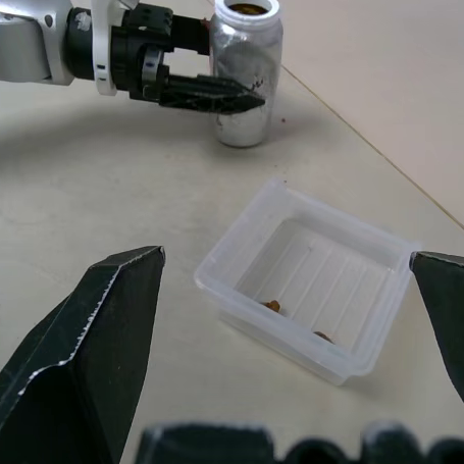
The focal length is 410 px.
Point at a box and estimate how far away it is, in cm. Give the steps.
Pixel: (308, 285)
Edge pixels: (219, 241), (392, 321)
Span in pixels = √((392 − 219)² + (321 − 241)²) = 191 px
True span ≈ 11.6 cm
Depth = focal length × true span / span in pixels = 410 × 11.6 / 191 = 24.9 cm
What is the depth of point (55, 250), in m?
0.255
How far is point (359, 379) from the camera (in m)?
0.216
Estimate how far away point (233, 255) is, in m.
0.260
